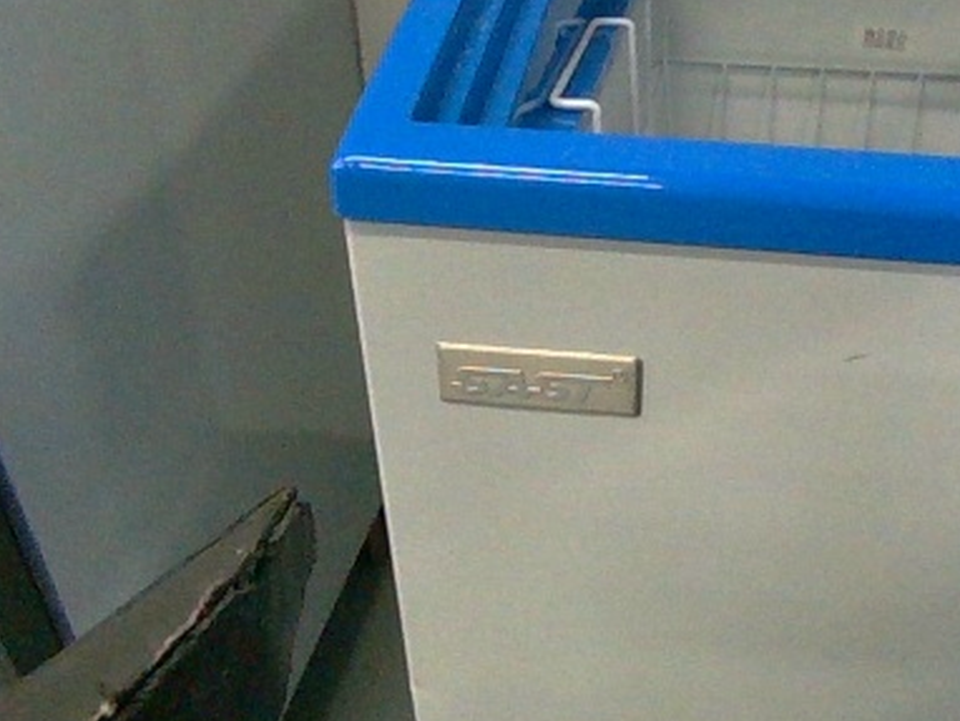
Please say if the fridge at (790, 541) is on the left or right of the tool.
right

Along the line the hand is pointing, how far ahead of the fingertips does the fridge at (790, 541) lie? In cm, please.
21.0

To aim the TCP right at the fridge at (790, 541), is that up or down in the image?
down

